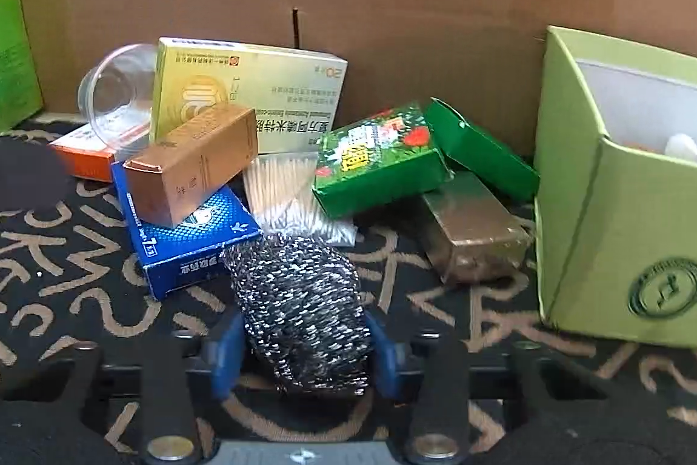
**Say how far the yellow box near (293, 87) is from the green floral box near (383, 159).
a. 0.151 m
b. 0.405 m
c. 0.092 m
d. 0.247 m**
c.

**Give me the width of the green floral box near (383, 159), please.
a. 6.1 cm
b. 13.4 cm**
a.

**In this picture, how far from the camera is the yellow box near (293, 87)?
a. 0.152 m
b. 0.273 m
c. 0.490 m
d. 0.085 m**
b.

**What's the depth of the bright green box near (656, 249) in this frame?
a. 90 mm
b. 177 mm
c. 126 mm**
c.

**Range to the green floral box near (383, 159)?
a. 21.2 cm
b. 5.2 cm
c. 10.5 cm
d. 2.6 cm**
a.

